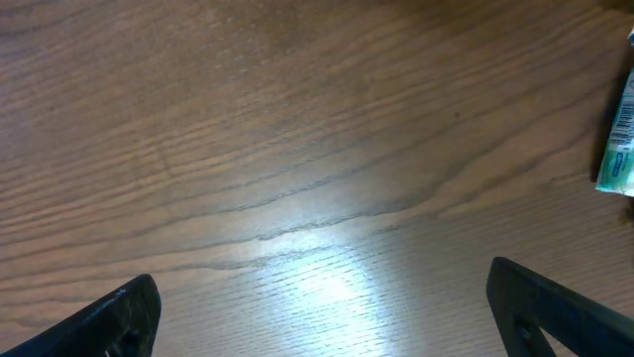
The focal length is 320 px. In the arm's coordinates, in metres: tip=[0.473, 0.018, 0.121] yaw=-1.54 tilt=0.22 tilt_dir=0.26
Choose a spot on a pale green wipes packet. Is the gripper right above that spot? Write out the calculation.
Pale green wipes packet: at (615, 179)
Where the gripper would land: (324, 187)
Gap right in the image ~ 0.179 m
Gap up in the image ~ 0.011 m
Image right, in the arm's axes = (cos(yaw), sin(yaw)) = (cos(-1.54), sin(-1.54)) = (0.031, -1.000)
Image up, in the arm's axes = (-sin(yaw), cos(yaw)) = (1.000, 0.031)
Move = gap right * image right + gap up * image up = 0.179 * (0.031, -1.000) + 0.011 * (1.000, 0.031) = (0.017, -0.179) m
New position = tip + move = (0.473, 0.018) + (0.017, -0.179) = (0.490, -0.161) m
Distance to move = sqrt(0.017**2 + (-0.179)**2) = 0.180 m
Lined up (within 0.02 m)? 0.180 >= 0.02, so no
